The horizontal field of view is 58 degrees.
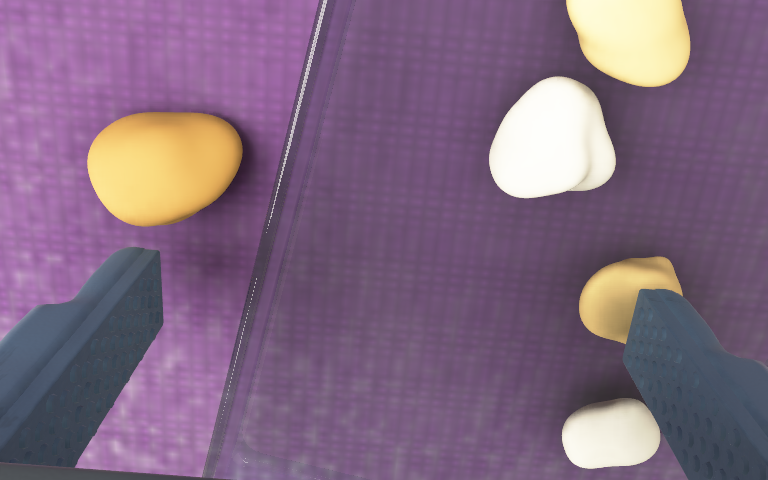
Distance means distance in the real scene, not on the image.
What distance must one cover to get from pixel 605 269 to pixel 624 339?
0.84 inches

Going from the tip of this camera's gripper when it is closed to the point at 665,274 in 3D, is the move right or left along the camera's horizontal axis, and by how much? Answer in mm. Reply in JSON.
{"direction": "right", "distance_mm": 63}

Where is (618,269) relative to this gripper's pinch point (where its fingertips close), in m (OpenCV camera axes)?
(0.052, -0.009, -0.002)

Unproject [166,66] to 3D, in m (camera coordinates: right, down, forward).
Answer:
(-0.050, -0.040, 0.159)

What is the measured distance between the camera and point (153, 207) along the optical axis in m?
0.152

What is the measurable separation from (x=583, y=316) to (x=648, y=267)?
0.062 feet

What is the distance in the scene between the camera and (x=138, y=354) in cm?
14.8

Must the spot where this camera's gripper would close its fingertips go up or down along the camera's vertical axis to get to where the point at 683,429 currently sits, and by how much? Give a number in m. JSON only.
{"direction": "down", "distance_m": 0.021}

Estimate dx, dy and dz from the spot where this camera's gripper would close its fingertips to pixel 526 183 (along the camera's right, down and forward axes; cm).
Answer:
(2.8, -2.8, -1.1)

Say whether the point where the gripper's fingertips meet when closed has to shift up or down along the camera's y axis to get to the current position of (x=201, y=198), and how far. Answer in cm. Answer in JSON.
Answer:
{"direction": "up", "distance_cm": 2.5}

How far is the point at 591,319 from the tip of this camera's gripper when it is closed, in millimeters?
47

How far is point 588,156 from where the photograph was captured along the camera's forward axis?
0.148m

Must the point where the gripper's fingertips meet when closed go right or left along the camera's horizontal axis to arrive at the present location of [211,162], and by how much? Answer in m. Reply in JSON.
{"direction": "left", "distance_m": 0.042}

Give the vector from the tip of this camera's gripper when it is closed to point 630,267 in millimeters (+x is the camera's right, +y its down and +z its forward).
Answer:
(55, -9, -1)

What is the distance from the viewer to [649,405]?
147 millimetres

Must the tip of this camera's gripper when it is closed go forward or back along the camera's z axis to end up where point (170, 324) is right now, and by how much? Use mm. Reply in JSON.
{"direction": "forward", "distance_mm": 22}

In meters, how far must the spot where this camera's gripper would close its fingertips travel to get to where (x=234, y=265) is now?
0.046

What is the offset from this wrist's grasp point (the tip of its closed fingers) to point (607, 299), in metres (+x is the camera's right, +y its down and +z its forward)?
(0.049, -0.002, -0.001)

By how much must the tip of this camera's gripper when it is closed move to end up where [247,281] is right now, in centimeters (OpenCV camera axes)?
(-3.9, -0.5, 1.7)

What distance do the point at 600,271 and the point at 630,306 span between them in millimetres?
11
